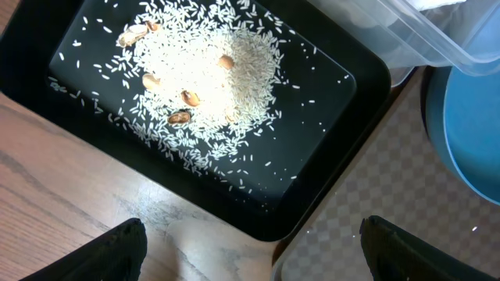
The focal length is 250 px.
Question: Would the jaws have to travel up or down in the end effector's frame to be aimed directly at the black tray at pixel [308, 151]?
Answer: down

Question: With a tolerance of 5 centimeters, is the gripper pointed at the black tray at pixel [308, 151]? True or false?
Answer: false

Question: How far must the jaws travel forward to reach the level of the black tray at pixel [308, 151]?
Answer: 15.4 centimeters

